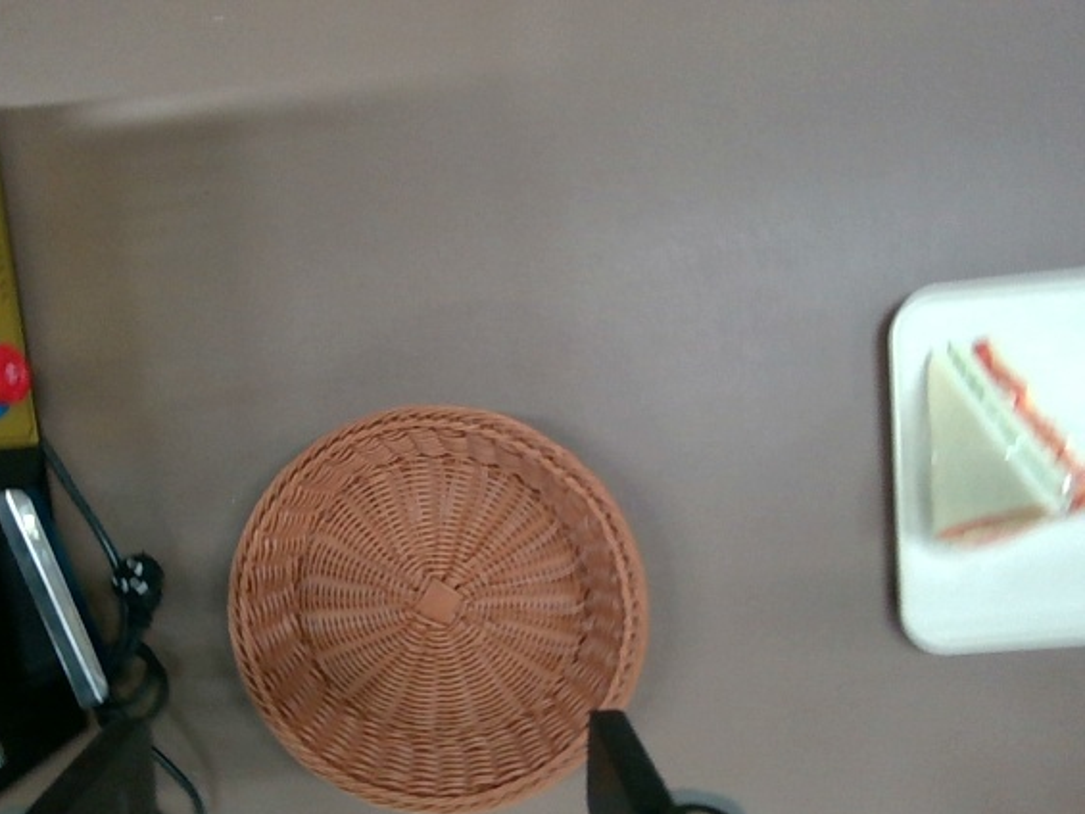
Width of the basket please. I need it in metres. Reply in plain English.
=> About 0.290 metres, judging by the image.
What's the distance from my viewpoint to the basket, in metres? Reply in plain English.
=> 0.558 metres.
